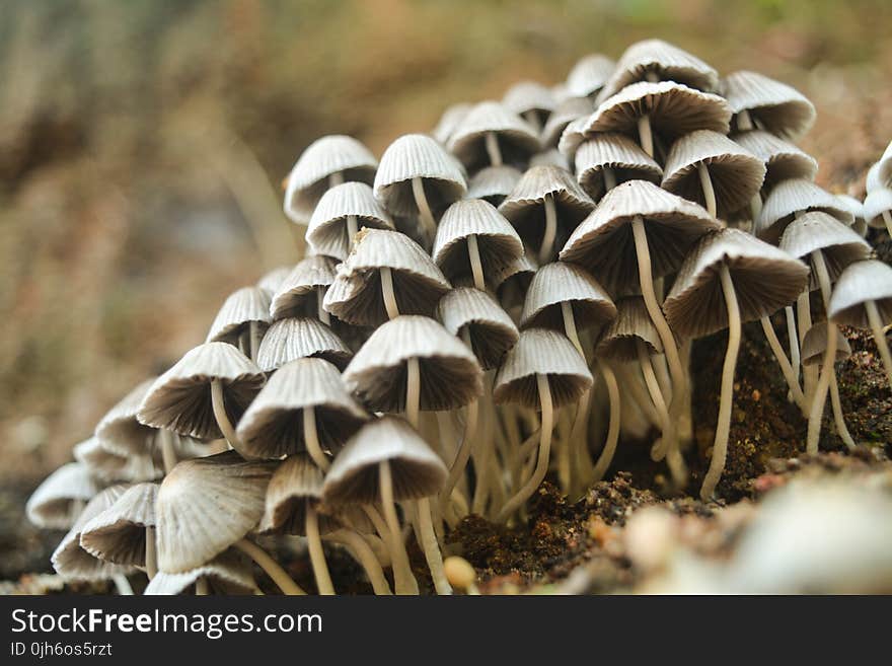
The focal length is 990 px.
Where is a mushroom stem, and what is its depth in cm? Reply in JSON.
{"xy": [725, 387], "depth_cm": 7.8}
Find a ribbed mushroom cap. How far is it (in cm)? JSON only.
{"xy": [617, 237], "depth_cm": 8.2}
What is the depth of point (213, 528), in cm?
7.0
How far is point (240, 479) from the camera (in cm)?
7.3
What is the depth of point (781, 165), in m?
0.083
